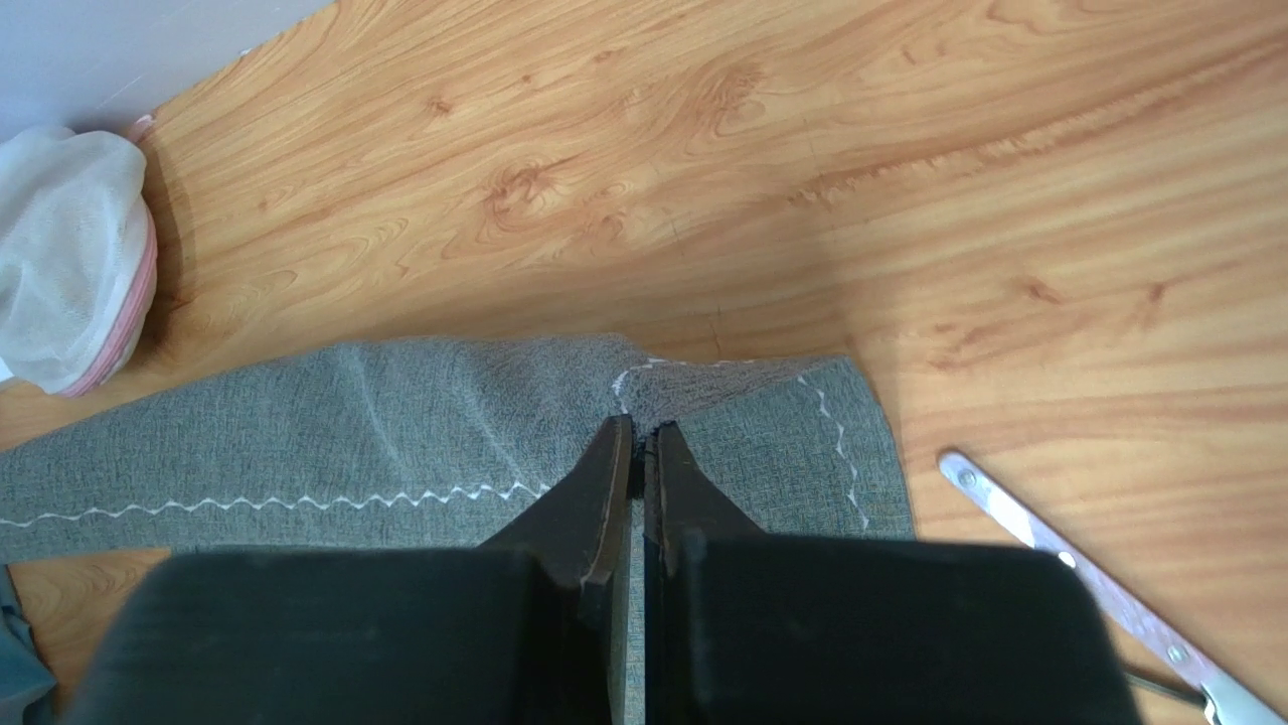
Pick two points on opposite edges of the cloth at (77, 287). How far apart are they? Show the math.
Real size ≈ 17.2 cm
Edges: (77, 135), (77, 394)
Size in pixels = 394 - 135 = 259 px
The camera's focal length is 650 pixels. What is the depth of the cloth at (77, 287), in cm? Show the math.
Depth = focal length × real size / size in pixels = 650 × 17.2 / 259 = 43.2 cm
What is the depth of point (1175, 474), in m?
0.244
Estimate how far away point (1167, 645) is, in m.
0.243
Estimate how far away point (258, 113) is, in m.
0.418
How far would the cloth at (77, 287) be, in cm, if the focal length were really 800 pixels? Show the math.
Depth = focal length × real size / size in pixels = 800 × 17.2 / 259 = 53.1 cm
